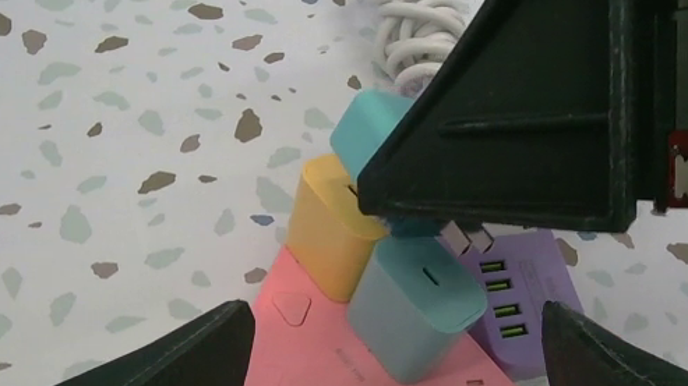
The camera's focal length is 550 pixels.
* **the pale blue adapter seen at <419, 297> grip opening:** 4.0 cm.
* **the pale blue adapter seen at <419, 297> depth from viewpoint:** 18.0 cm.
